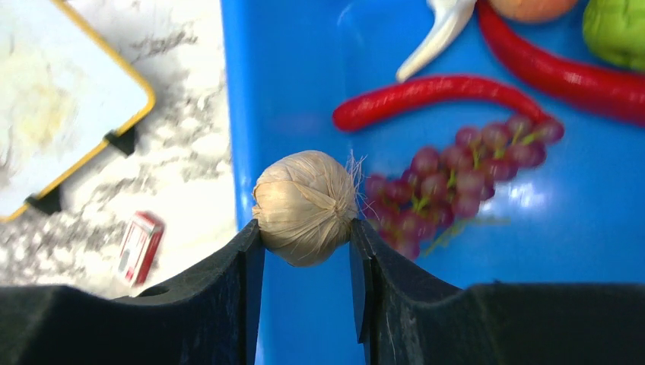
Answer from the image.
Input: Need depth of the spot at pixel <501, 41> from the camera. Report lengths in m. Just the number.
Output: 0.229
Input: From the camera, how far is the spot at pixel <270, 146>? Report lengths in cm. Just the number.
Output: 19.2
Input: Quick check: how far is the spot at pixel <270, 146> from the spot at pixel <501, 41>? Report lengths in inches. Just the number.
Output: 7.0
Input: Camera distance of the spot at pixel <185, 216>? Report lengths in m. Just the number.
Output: 0.350
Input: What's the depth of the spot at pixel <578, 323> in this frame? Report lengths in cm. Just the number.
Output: 3.1
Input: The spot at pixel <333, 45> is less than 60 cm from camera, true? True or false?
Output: True.
